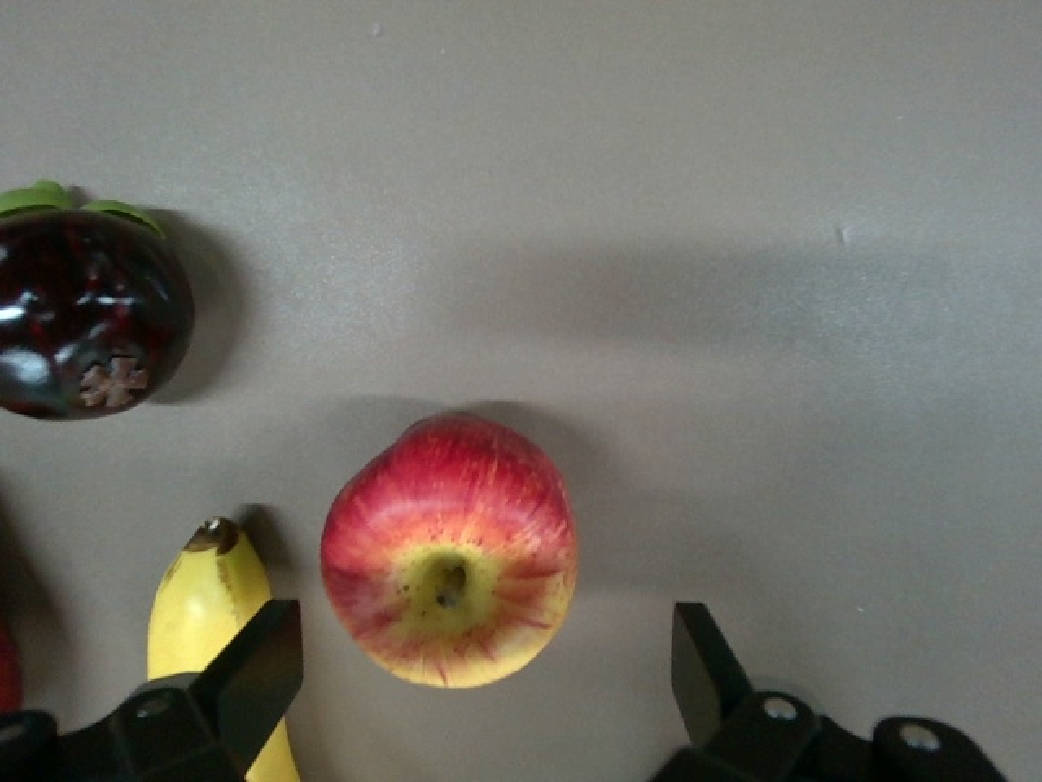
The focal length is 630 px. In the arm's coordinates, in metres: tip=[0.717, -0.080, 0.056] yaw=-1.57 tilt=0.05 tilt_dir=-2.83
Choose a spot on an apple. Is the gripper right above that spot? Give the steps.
Apple: pixel (448, 571)
Going straight down, the gripper lands at: (486, 636)
Offset right in the image ≈ -0.009 m
Offset up in the image ≈ 0.019 m
Image right, in the arm's axes = (cos(yaw), sin(yaw)) = (cos(-1.57), sin(-1.57)) = (0.001, -1.000)
Image up, in the arm's axes = (-sin(yaw), cos(yaw)) = (1.000, 0.001)
Move = offset right * image right + offset up * image up = -0.009 * (0.001, -1.000) + 0.019 * (1.000, 0.001) = (0.019, 0.009) m
Target = tip + move = (0.717, -0.080) + (0.019, 0.009) = (0.736, -0.071) m
Length of the move = sqrt(0.019^2 + 0.009^2) = 0.021 m
Lined up (within 0.02 m)? 0.021 >= 0.02, so no
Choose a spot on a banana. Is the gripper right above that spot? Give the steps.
Banana: pixel (209, 619)
Going straight down, the gripper lands at: (486, 636)
Offset right in the image ≈ -0.087 m
Offset up in the image ≈ -0.007 m (as if seen from straight overhead; perspective puts the point's pixel above the landing spot)
Image right, in the arm's axes = (cos(yaw), sin(yaw)) = (cos(-1.57), sin(-1.57)) = (0.001, -1.000)
Image up, in the arm's axes = (-sin(yaw), cos(yaw)) = (1.000, 0.001)
Move = offset right * image right + offset up * image up = -0.087 * (0.001, -1.000) + (-0.007) * (1.000, 0.001) = (-0.007, 0.087) m
Target = tip + move = (0.717, -0.080) + (-0.007, 0.087) = (0.710, 0.007) m
Length of the move = sqrt((-0.007)^2 + 0.087^2) = 0.087 m
Lined up (within 0.02 m)? 0.087 >= 0.02, so no
